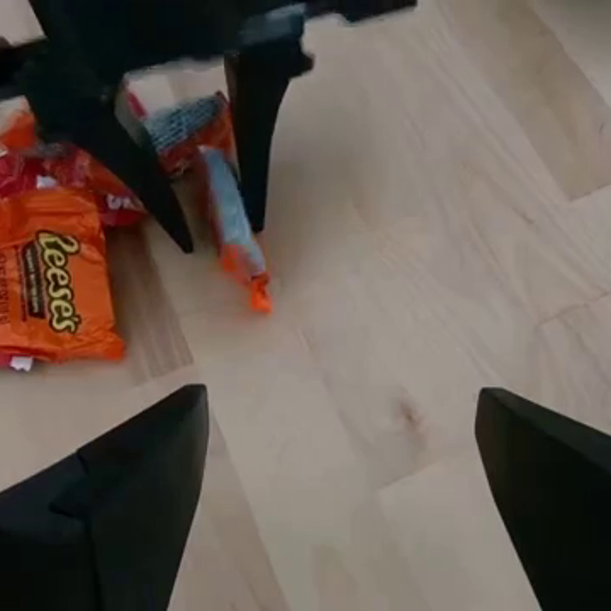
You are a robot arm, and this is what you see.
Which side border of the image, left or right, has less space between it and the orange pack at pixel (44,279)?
Left.

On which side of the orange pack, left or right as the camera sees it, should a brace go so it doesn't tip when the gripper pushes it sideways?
Left.

